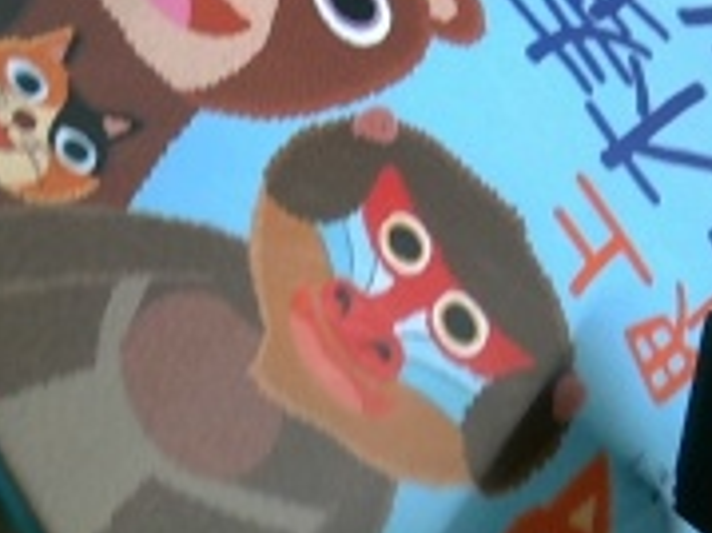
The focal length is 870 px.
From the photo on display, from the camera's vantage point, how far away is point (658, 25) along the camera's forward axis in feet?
0.478

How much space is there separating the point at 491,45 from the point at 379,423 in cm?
5.2

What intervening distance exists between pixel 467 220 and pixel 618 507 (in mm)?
34

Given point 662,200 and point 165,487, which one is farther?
point 662,200

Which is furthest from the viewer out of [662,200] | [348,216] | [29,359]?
[662,200]

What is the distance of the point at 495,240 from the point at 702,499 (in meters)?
0.034

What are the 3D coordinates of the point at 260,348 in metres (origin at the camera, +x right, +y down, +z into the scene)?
(-0.009, 0.007, 0.078)

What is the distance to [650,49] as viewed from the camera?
0.455 feet

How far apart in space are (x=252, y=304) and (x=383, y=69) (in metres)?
0.035

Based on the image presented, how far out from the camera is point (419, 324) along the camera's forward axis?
89mm

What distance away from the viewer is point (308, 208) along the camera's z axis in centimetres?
8.8

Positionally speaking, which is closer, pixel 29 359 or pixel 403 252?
pixel 29 359

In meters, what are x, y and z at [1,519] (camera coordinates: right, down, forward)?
(-0.042, 0.030, 0.096)

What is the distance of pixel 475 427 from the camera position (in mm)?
88

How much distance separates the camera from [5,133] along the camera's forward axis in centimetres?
7.4

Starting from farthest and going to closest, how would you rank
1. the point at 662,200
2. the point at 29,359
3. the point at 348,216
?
the point at 662,200 → the point at 348,216 → the point at 29,359

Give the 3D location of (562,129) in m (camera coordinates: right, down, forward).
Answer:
(0.025, -0.017, 0.111)

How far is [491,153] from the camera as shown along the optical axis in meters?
0.103

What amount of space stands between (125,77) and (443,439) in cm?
4.8

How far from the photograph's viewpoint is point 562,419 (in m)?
0.093

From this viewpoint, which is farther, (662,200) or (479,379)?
(662,200)

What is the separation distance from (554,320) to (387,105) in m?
0.030

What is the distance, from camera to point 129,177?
0.078 metres
